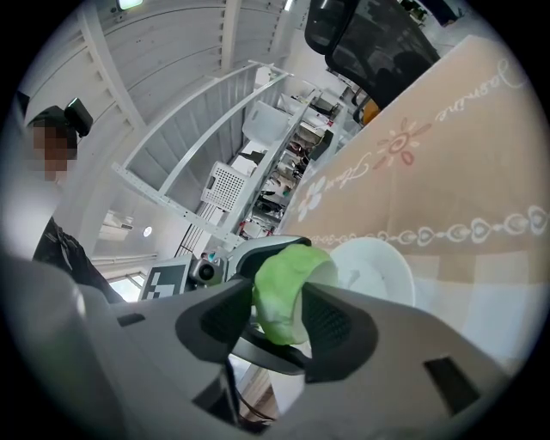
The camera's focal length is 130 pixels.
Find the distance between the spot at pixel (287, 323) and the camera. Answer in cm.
about 7.6 centimetres

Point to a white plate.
(378, 271)

